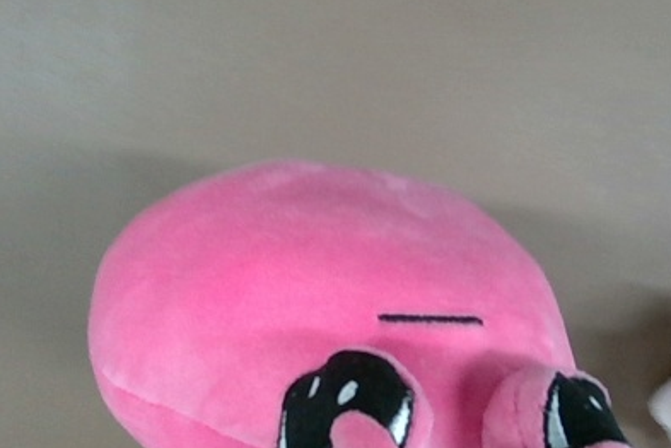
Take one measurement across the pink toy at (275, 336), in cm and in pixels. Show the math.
Real span ≈ 15.8 cm
Edge pixels: (93, 303), (606, 396)
Span in pixels = sqrt((606 - 93)^2 + (396 - 303)^2) = 521 px
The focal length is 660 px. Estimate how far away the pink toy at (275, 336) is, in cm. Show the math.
Distance from the camera = focal length * real span / span in pixels = 660 * 15.8 / 521 = 20.0 cm
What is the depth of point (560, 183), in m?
0.503
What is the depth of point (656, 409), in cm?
52.0
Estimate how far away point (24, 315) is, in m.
0.463
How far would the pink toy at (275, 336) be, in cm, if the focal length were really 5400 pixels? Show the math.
Distance from the camera = focal length * real span / span in pixels = 5400 * 15.8 / 521 = 163.8 cm
